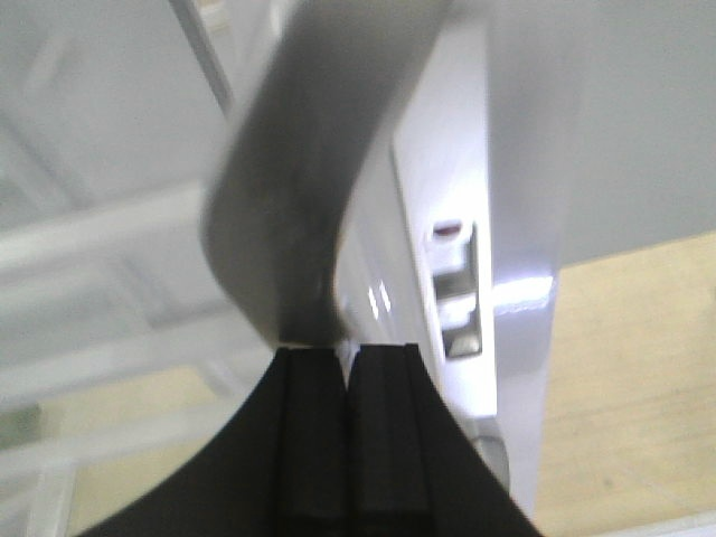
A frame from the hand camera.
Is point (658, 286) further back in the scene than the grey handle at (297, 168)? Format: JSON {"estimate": true}
